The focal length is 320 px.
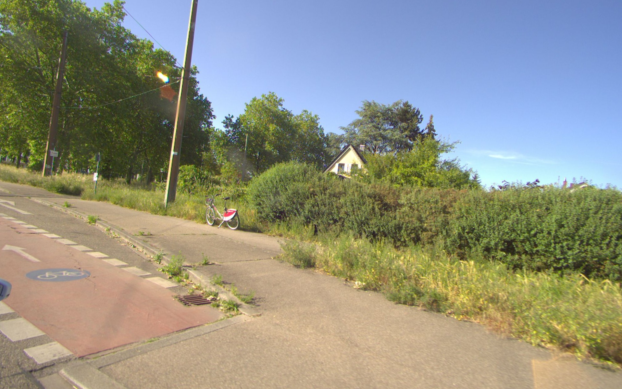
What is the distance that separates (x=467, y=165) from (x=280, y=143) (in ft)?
131

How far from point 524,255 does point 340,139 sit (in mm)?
40992

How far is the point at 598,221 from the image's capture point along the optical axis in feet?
22.0

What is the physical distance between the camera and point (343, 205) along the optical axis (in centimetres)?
992

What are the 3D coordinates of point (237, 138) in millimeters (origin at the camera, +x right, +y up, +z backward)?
(-12808, 9496, -56394)

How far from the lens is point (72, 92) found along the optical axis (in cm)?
3002

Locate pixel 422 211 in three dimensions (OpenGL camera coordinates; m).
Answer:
(3.02, -0.45, -8.68)

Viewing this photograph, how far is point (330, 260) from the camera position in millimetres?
6538

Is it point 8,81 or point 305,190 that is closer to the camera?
point 305,190

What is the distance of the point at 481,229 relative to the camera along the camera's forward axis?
764 cm

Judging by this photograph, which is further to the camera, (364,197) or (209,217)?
(209,217)

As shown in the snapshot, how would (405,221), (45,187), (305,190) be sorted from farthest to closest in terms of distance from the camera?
(45,187), (305,190), (405,221)

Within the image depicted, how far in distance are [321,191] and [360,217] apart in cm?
178

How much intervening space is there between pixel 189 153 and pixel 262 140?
1258 centimetres

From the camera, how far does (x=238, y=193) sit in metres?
17.8

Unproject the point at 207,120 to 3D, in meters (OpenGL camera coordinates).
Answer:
(-18.14, 12.47, -56.54)

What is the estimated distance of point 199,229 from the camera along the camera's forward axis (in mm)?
10377

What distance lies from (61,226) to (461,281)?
33.0 ft

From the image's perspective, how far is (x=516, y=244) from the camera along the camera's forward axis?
7395 mm

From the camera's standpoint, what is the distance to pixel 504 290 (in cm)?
493

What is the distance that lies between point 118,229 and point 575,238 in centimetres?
1108

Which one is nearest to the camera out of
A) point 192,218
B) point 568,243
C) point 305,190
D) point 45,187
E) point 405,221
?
point 568,243

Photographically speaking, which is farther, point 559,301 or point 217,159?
point 217,159
